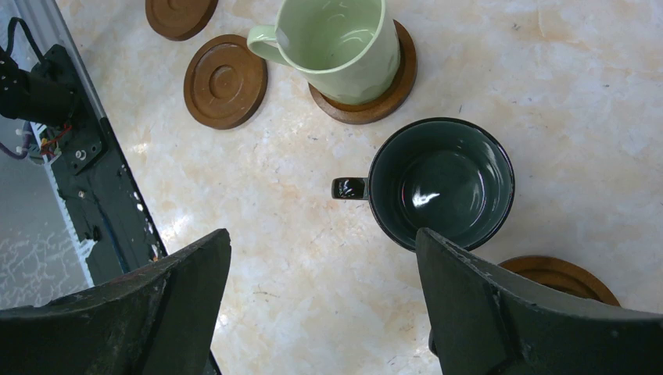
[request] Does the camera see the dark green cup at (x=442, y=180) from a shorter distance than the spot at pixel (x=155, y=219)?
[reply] Yes
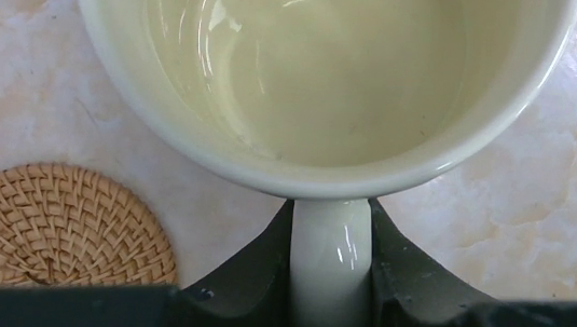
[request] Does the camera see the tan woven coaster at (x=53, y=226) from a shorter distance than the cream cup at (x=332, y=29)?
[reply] No
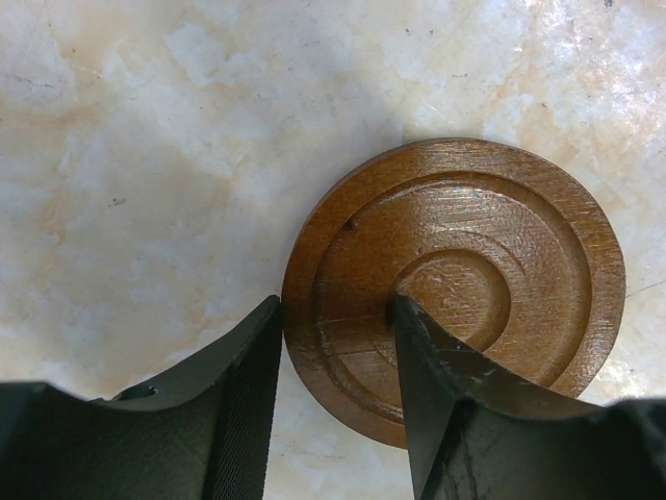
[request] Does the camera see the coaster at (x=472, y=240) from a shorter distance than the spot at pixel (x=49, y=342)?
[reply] Yes
